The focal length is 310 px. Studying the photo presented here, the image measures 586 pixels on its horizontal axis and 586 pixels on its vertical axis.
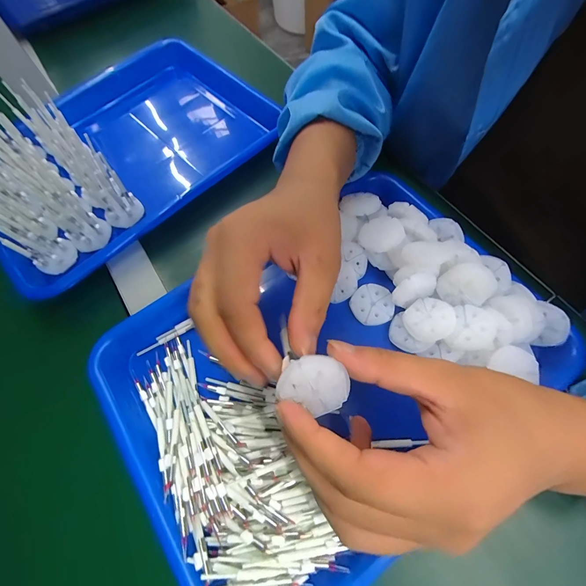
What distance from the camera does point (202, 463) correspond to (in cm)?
21.9

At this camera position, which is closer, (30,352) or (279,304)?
(279,304)

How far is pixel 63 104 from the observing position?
0.386 m

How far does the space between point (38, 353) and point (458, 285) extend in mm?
788

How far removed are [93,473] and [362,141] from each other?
0.850 meters

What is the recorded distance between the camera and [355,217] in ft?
0.957

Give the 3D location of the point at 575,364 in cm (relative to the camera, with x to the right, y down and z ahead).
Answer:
(21.0, 5.3, 22.8)

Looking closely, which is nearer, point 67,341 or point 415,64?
point 415,64

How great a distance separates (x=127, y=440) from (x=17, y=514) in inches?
25.09

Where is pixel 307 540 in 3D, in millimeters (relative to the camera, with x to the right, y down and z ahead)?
(9, 158, 196)

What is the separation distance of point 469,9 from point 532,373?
0.849ft

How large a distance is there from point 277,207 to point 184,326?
15.4cm

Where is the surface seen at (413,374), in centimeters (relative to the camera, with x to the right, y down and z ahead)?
(6.0, 4.1, 15.3)

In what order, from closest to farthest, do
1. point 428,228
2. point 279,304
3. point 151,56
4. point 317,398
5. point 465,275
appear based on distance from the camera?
point 317,398, point 279,304, point 465,275, point 428,228, point 151,56

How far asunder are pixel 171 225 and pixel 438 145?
28.7cm

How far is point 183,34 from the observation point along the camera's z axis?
66.0cm

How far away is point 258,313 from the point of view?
16.7cm

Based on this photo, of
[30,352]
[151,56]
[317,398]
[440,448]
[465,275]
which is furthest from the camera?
[30,352]

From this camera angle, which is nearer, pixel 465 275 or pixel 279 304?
pixel 279 304

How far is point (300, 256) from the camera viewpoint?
0.184 metres

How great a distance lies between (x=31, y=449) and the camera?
0.634 m

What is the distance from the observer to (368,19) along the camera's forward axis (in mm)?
281

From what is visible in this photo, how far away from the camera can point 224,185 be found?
35.1cm
